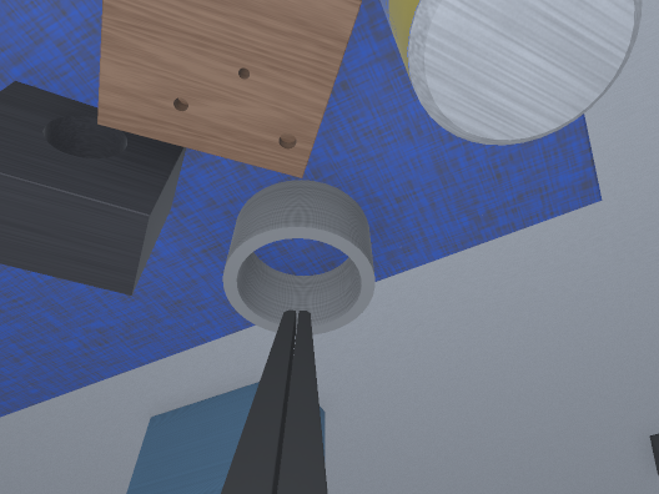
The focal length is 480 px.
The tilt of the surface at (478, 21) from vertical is 90 deg.
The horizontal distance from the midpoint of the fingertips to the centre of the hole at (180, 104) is 6 centimeters.
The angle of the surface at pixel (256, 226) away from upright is 0 deg.
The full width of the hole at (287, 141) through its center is 1 centimeter.
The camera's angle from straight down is 41 deg.
